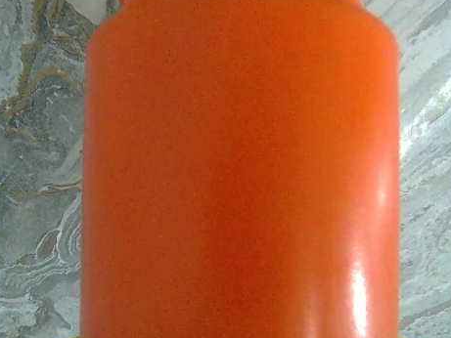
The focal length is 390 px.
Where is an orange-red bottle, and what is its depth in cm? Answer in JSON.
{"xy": [240, 196], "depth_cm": 5.7}
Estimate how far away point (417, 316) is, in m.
0.158
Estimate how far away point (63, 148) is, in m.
0.129
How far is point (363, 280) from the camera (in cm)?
6.1
